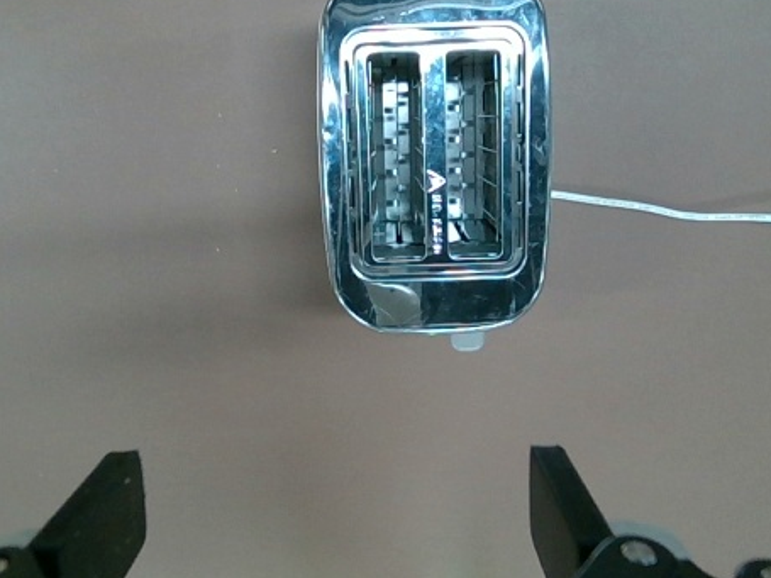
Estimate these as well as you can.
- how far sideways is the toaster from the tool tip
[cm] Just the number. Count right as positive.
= 4.8
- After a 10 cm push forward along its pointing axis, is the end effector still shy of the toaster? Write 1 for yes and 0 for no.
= 1
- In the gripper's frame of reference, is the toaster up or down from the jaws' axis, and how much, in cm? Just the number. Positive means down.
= -6.8
